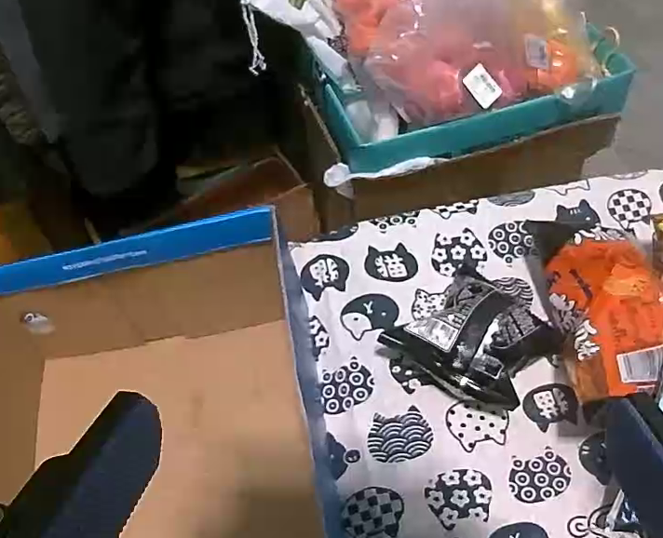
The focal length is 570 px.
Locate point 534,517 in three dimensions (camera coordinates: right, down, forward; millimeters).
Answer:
(119, 152, 306)

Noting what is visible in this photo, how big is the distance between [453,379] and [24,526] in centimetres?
28.7

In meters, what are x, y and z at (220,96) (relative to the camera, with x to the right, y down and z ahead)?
(-0.137, -0.207, 0.662)

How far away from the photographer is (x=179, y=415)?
1.238 ft

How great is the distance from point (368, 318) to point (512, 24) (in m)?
0.350

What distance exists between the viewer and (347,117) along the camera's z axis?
0.558 meters

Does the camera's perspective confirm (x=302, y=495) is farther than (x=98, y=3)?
No

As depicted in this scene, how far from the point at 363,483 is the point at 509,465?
9.1 cm

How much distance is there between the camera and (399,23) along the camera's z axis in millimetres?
462

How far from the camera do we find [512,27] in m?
0.525

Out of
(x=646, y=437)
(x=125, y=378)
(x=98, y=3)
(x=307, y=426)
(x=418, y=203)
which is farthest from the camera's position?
(x=418, y=203)

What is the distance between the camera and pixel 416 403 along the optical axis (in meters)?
0.351

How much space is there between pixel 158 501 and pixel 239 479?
0.190 feet

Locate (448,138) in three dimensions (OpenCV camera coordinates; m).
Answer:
(0.117, -0.131, 0.556)

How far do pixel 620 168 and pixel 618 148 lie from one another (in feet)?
0.199

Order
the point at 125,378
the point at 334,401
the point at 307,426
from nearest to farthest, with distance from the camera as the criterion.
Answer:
the point at 307,426
the point at 334,401
the point at 125,378

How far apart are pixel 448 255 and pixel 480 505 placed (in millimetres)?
188

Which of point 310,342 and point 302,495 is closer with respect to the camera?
point 302,495

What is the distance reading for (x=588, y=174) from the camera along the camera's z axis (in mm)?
966

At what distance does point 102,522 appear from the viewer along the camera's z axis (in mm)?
84

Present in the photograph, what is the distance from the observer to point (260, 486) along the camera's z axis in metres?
0.341

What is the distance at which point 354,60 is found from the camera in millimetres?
588

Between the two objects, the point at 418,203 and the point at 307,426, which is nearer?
the point at 307,426
